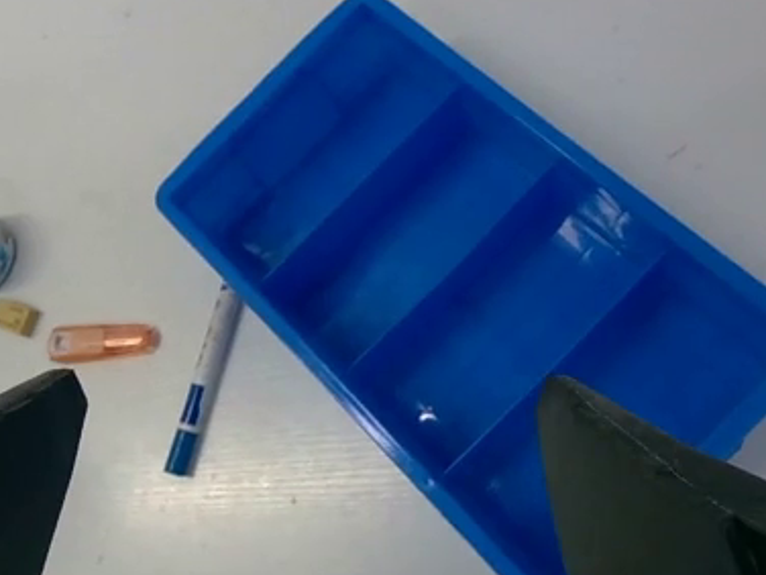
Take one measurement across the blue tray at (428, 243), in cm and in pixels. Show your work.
True span ~ 19.4 cm
Edge pixels: (352, 411), (600, 163)
Span in pixels = sqrt((600 - 352)**2 + (411 - 163)**2) = 351 px
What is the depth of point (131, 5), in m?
0.678
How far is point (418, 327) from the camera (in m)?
0.510
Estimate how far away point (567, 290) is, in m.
0.507
